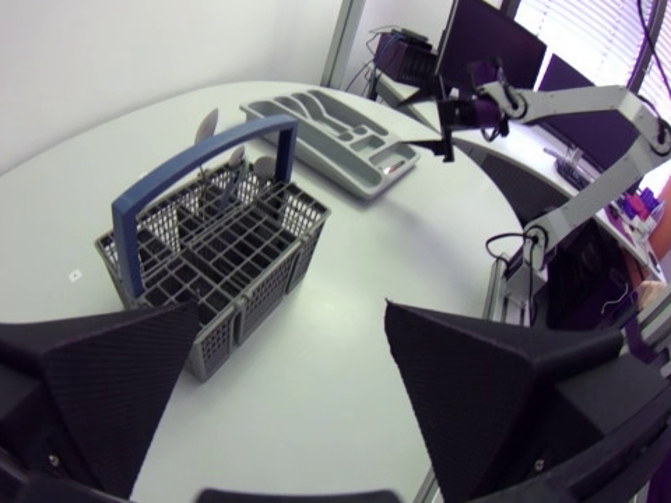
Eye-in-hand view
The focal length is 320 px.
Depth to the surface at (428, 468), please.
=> Estimated at 30.1 centimetres.
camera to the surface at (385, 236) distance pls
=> The surface at (385, 236) sits about 54.6 centimetres away.
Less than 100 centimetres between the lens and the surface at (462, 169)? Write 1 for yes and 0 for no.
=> 1
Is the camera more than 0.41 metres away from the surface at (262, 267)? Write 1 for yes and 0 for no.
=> 0
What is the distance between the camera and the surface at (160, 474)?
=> The surface at (160, 474) sits about 22.0 centimetres away.
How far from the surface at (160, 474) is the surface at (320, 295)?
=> I get 30.2 centimetres.
